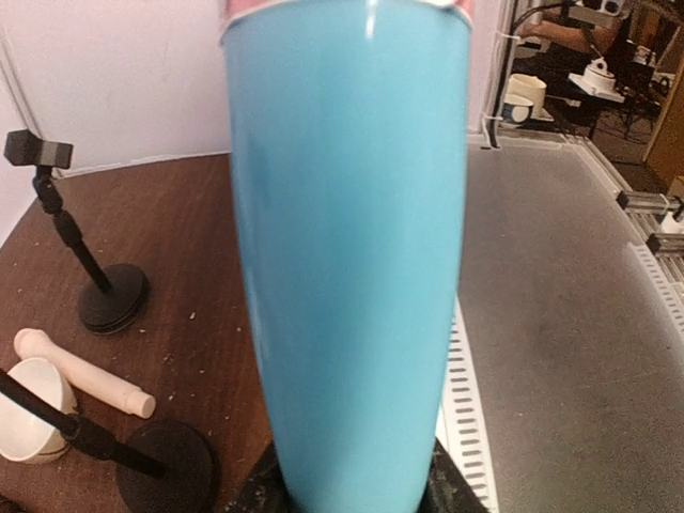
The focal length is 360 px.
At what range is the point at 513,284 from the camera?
0.416 meters

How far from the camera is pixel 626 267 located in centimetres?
43.0

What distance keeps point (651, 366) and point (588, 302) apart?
12.1cm

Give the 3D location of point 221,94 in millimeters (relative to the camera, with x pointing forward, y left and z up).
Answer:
(607, 248, 331)

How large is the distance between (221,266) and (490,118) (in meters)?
0.559

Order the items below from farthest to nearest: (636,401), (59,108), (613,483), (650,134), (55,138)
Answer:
(650,134), (55,138), (59,108), (636,401), (613,483)

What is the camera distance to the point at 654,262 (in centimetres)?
43.7

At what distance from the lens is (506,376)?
33.8 cm

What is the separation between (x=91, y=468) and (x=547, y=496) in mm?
452

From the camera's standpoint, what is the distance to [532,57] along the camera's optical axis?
109.2cm

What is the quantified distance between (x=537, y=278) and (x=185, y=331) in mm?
438

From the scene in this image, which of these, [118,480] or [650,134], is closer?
[118,480]

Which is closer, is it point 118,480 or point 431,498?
point 431,498

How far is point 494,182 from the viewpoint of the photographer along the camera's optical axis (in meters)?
0.555

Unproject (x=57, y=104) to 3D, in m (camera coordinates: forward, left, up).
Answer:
(0.558, 0.654, 0.363)

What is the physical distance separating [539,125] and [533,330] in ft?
1.919

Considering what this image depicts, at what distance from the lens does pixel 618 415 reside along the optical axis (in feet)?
0.965

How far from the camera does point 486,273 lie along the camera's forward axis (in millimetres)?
430

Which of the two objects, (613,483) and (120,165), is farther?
(120,165)

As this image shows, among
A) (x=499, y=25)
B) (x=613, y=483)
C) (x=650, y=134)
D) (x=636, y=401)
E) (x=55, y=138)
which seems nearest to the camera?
(x=613, y=483)

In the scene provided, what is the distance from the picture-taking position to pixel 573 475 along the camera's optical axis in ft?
0.859

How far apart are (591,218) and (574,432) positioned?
0.367m

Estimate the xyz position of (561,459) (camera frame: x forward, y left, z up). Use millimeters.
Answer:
(274, -204, -186)
